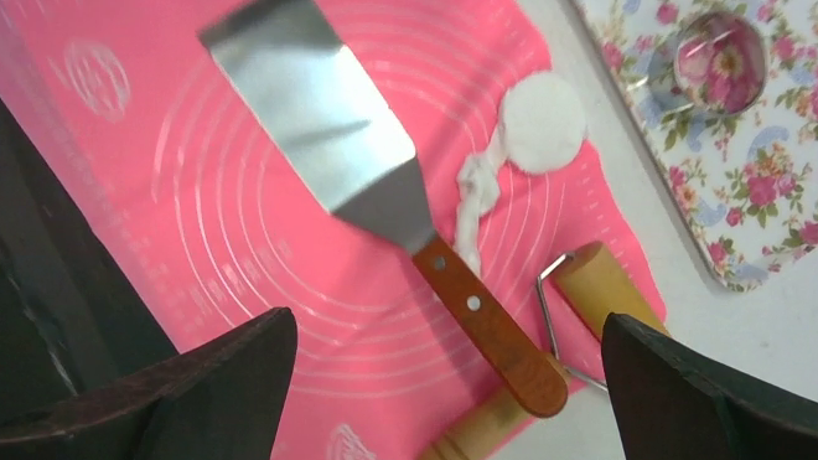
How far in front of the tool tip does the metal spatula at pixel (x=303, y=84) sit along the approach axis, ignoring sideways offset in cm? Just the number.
21
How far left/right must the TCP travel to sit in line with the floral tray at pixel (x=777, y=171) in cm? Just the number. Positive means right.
+24
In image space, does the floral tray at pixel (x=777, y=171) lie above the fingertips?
yes
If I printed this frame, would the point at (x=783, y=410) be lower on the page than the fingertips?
yes
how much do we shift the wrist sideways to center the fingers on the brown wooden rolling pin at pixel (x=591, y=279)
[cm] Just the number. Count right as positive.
+9
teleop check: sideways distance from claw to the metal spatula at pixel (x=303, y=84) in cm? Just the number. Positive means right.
-9
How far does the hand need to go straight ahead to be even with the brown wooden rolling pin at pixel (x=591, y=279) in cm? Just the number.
12
